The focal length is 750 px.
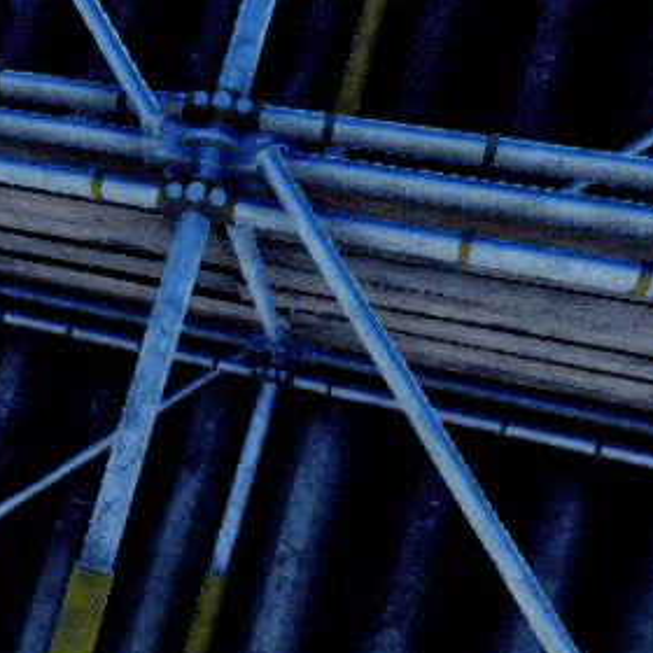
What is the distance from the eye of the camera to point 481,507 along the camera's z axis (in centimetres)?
148

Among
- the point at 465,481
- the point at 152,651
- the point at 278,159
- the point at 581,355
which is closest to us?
the point at 465,481

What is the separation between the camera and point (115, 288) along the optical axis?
118 inches

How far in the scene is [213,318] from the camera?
3.31 meters

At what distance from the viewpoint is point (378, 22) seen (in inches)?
146

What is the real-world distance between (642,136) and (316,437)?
6.01 feet

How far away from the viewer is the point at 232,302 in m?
2.84

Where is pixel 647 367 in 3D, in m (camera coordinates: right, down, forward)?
(0.98, 0.16, 2.57)

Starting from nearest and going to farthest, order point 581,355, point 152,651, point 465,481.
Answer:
point 465,481, point 581,355, point 152,651

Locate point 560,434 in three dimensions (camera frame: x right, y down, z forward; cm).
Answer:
(89, 45, 306)

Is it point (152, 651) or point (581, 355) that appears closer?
point (581, 355)

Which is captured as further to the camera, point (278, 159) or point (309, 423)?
point (309, 423)

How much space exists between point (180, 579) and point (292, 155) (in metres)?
2.01

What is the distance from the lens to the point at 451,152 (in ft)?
5.87

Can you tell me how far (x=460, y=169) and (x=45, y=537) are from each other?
8.33 feet

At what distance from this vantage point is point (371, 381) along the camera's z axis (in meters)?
3.39

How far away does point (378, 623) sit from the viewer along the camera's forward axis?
2.97 metres

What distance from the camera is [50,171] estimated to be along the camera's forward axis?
5.97ft

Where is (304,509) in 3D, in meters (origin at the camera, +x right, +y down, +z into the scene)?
(-0.10, 0.79, 3.13)

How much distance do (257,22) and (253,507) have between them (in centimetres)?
204

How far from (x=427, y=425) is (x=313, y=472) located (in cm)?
172

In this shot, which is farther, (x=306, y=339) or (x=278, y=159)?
(x=306, y=339)

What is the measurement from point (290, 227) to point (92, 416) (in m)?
1.93
